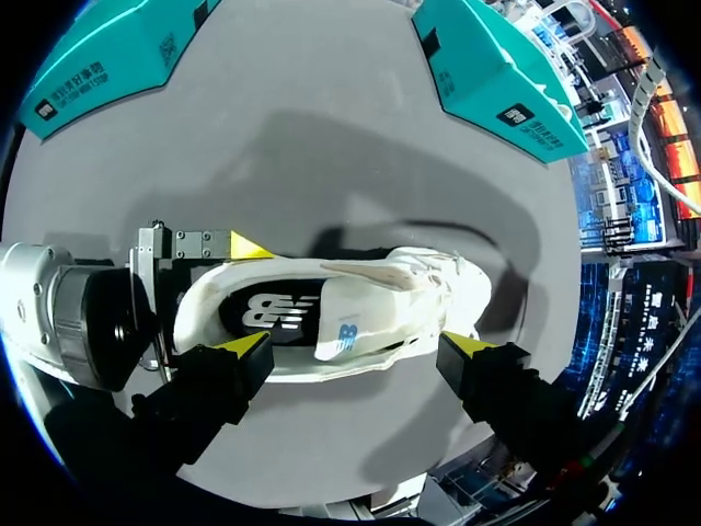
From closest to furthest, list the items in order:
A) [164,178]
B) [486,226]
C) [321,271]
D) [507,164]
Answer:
1. [321,271]
2. [164,178]
3. [486,226]
4. [507,164]

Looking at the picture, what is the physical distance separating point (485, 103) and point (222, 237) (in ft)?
1.197

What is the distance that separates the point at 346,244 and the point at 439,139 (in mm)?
201

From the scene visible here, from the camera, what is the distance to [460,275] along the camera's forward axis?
195 mm

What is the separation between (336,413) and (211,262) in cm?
20.9

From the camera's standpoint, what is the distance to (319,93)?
229 millimetres

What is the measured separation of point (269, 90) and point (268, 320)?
248 mm

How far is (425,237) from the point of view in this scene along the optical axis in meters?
0.263

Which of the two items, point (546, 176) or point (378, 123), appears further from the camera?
point (546, 176)

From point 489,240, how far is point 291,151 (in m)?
0.288

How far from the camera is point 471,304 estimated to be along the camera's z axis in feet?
0.676

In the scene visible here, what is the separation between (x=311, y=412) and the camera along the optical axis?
209 millimetres

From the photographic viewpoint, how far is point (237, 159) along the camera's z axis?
0.199 metres

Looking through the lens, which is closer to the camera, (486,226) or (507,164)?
(486,226)

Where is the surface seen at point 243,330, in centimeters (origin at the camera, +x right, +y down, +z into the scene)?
(-8.7, 6.0, 15.9)

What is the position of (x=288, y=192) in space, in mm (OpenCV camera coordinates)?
(-65, -59, 215)

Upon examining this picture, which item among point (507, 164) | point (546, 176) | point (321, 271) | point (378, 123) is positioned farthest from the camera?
point (546, 176)

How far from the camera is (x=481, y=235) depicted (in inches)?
11.65

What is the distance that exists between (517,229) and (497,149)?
14.6 centimetres

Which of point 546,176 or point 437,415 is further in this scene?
point 546,176

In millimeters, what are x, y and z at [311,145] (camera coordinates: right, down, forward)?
(-46, -113, 224)

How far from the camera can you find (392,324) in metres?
0.150

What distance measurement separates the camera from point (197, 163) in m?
0.184
